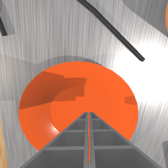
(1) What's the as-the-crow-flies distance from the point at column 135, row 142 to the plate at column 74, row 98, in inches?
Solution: Straight line: 4.6 in.
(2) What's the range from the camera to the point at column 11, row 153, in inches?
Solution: About 7.1 in from the camera.
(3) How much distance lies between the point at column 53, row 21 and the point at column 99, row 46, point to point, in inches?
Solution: Around 2.1 in, point to point.
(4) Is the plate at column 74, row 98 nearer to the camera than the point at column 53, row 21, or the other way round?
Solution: The closer one is the point at column 53, row 21.
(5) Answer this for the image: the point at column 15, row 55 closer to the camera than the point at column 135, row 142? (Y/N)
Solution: Y
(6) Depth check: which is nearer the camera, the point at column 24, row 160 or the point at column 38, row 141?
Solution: The point at column 38, row 141, it seems.
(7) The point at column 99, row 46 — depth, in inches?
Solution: About 5.1 in.
